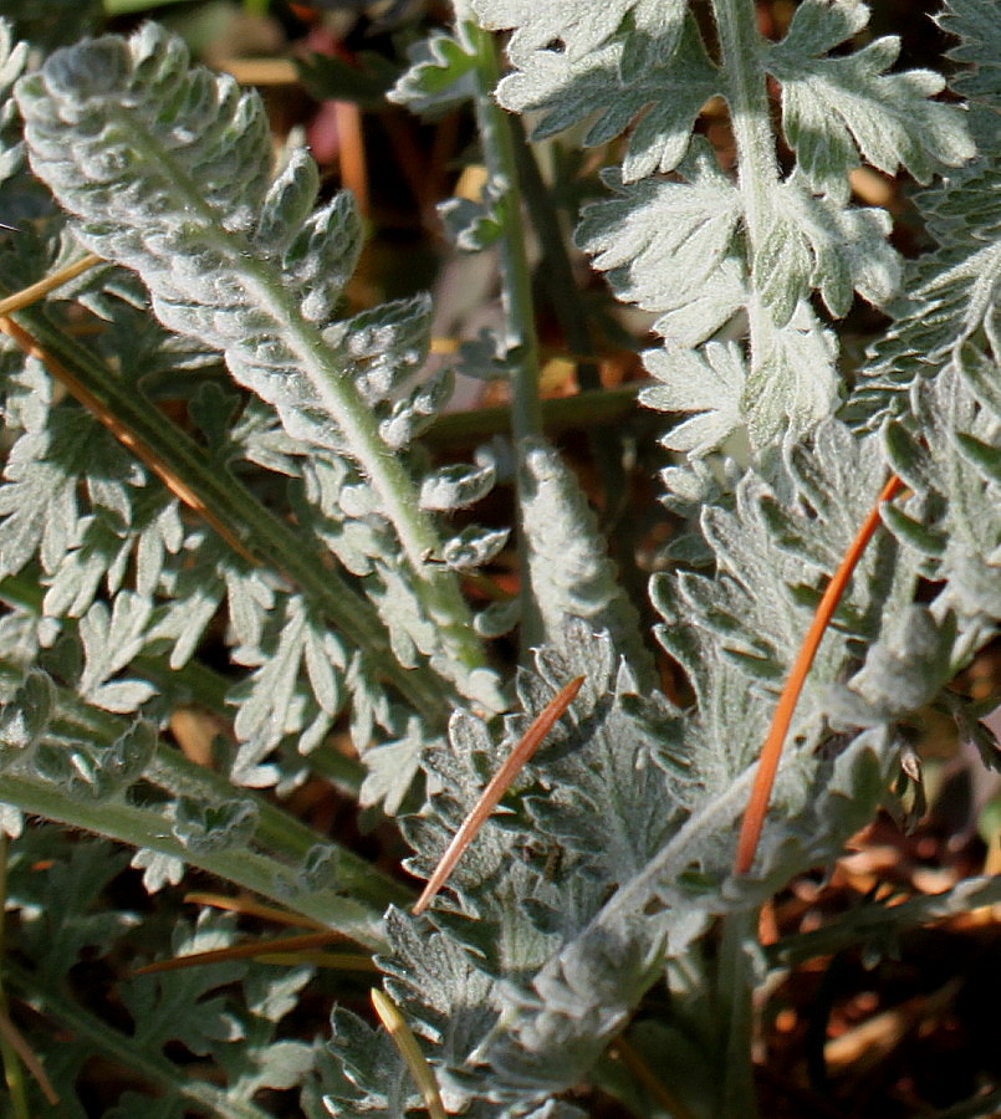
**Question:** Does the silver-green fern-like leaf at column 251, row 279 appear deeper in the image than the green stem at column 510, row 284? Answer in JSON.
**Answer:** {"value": false}

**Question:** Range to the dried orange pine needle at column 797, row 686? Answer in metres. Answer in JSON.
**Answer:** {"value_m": 0.126}

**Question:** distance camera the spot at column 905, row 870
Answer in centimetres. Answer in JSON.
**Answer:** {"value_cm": 18.9}

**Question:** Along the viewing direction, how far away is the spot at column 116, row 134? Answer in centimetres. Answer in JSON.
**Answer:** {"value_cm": 11.9}

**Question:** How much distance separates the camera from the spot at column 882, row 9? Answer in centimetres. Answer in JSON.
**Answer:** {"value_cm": 20.4}

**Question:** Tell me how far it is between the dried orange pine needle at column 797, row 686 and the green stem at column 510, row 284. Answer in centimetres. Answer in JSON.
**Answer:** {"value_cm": 5.3}

